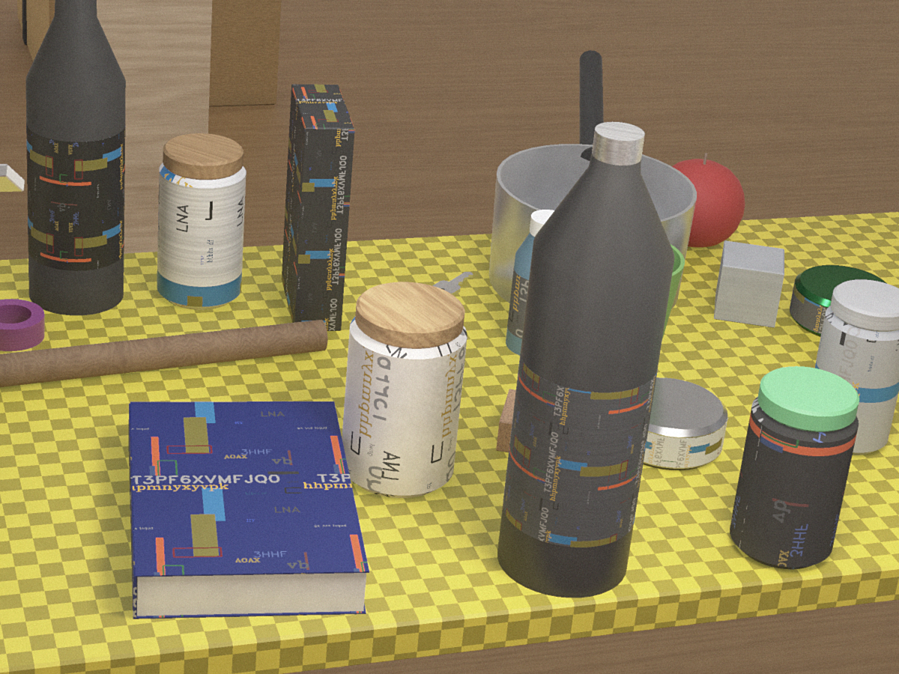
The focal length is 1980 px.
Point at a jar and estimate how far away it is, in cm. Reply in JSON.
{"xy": [404, 389], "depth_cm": 133.8}
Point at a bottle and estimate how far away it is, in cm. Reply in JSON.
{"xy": [586, 377], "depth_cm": 121.9}
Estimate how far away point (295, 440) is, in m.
1.38
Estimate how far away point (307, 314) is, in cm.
158.6
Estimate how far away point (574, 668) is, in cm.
244.1
